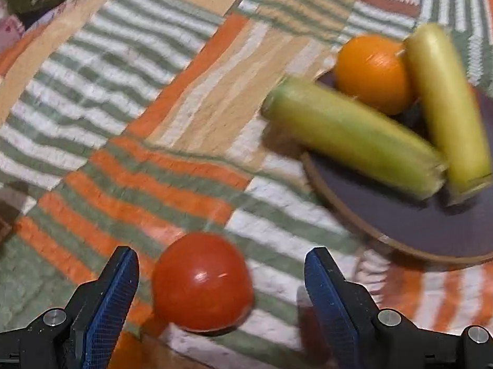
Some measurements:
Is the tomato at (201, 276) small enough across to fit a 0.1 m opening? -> yes
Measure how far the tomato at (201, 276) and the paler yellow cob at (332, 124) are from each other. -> roughly 0.103 m
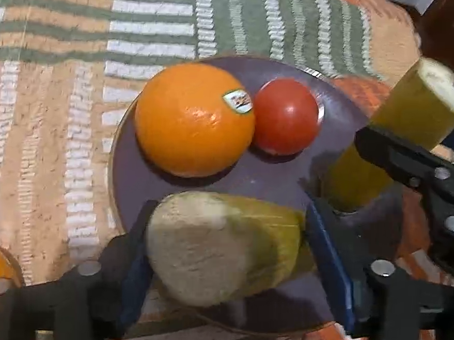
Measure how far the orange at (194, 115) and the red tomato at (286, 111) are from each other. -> roughly 0.060 m
